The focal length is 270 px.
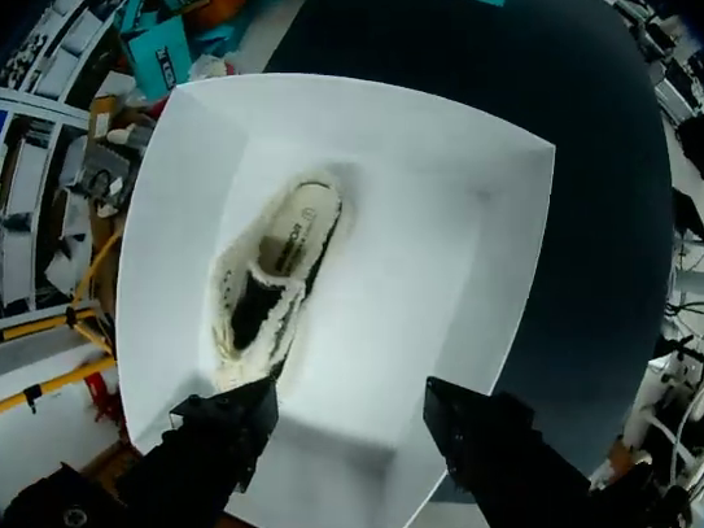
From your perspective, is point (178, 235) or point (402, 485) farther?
point (178, 235)

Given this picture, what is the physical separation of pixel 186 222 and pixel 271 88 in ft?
0.512

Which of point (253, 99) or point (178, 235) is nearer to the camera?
point (253, 99)

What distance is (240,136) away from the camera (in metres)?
0.278

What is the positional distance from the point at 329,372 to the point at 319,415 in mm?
62

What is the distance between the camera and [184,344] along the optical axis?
0.927 feet

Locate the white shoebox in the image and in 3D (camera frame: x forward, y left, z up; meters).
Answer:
[446, 265], at (0.268, -0.096, 0.000)

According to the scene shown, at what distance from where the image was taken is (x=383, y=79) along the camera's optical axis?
10.88 inches

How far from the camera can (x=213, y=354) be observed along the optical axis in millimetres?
311

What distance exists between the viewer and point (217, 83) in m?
0.163

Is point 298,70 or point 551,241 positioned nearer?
point 551,241

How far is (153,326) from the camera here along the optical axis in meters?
0.219

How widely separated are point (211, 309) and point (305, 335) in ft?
0.367

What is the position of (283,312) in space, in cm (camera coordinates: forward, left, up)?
(20.3, 5.3, -3.6)

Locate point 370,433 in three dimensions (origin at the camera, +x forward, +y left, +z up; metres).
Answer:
(0.282, -0.022, -0.202)

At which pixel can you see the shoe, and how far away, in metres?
(275, 279), 0.216 metres

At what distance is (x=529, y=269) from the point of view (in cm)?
13.2

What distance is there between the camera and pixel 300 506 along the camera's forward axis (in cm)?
19.3

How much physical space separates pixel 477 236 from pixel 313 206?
6.69 inches
